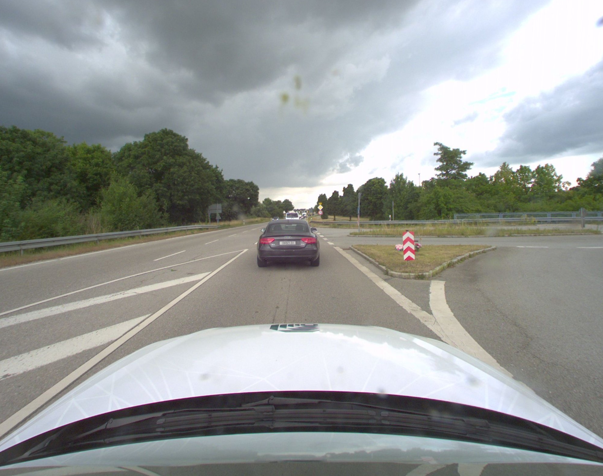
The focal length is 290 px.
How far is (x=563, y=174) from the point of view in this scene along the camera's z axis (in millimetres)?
49116

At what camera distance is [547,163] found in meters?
49.2

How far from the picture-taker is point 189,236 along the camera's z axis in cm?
2219

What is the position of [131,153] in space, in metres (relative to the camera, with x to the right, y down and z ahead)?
(-19.66, -9.58, 32.36)

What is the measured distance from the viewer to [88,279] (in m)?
7.12

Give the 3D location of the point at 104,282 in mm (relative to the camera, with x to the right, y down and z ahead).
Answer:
(-4625, 1024, 6826)

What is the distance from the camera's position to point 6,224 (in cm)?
1138

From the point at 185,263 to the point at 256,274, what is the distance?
10.9 feet

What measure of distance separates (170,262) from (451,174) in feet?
117

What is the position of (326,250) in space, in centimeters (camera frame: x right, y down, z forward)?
(105, 48, 1275)

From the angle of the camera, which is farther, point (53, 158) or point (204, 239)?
point (53, 158)

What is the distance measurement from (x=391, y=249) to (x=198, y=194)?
89.4 ft

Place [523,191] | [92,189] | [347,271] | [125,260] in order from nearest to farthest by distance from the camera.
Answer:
[347,271] → [125,260] → [92,189] → [523,191]

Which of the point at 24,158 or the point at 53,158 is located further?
the point at 53,158

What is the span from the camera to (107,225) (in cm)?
1829

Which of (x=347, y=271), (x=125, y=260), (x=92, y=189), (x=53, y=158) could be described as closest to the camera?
(x=347, y=271)

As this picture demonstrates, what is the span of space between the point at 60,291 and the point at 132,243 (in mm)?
11262

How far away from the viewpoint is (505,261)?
9508mm

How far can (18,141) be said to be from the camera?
79.7 feet

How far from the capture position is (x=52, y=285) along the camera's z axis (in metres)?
6.57

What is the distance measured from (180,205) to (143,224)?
11.3 meters

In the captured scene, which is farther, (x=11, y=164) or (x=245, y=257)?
(x=11, y=164)

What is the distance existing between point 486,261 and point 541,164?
47.9 metres
